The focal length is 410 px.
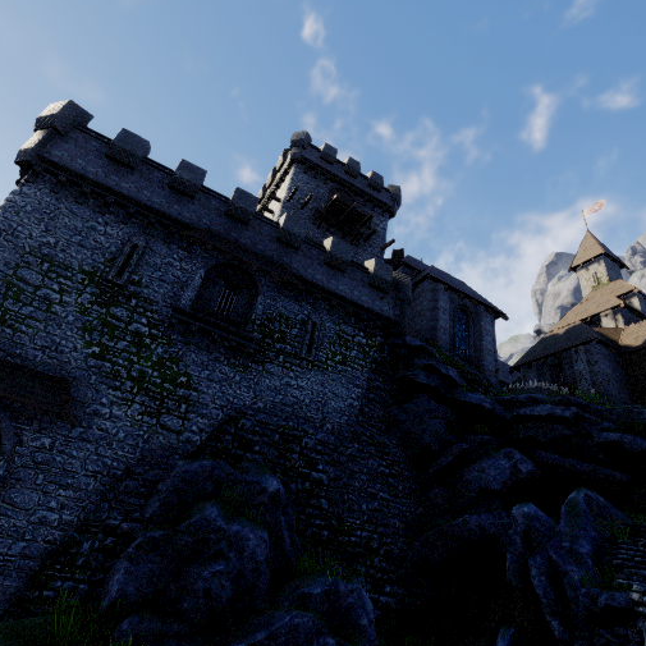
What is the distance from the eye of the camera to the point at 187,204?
20075 millimetres

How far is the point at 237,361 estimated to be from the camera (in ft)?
61.4

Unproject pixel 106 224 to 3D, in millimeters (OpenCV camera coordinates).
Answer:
(-9725, -4475, 18100)

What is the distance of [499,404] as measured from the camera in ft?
72.7

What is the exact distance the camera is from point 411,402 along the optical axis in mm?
21780

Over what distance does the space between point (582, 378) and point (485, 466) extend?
45.6ft

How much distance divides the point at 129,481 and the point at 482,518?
1386cm

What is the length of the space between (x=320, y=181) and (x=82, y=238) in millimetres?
21682

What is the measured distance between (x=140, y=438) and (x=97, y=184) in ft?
37.3

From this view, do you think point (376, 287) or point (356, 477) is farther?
point (376, 287)

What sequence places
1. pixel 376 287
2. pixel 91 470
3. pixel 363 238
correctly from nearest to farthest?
pixel 91 470, pixel 376 287, pixel 363 238

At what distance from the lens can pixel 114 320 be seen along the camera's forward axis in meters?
16.8

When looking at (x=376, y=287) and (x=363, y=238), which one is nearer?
(x=376, y=287)

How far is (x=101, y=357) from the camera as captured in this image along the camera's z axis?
1608 centimetres

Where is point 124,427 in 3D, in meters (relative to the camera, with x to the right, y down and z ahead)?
(-7.39, 3.84, 15.61)

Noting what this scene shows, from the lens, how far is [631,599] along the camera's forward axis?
9645 mm

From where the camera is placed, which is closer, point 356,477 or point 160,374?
point 160,374

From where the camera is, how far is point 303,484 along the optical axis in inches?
687

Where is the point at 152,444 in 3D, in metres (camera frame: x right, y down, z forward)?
(-6.43, 4.52, 15.86)

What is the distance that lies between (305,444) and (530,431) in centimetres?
1131

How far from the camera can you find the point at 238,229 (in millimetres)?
20991

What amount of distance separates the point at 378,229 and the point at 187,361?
76.0 feet

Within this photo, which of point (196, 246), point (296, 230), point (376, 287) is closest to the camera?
point (196, 246)
